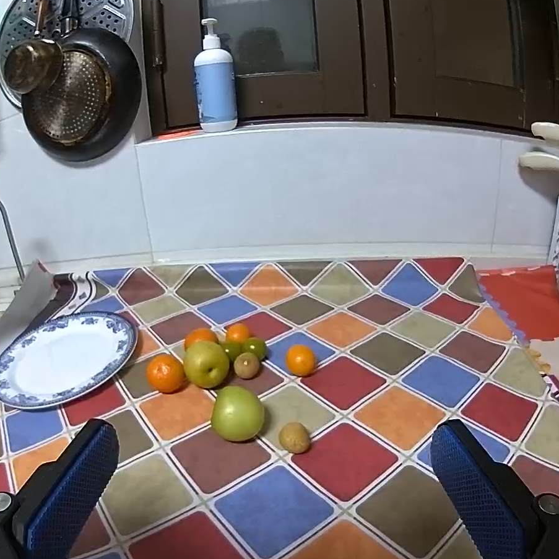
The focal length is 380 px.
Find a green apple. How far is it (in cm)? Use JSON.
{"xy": [239, 413], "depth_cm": 31.5}
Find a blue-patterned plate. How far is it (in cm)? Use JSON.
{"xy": [70, 355], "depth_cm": 46.4}
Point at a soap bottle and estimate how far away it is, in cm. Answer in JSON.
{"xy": [215, 64], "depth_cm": 48.1}
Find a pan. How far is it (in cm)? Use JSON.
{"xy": [77, 117], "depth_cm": 47.9}
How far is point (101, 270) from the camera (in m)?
0.621
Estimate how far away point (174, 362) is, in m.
0.392
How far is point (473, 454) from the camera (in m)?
0.084
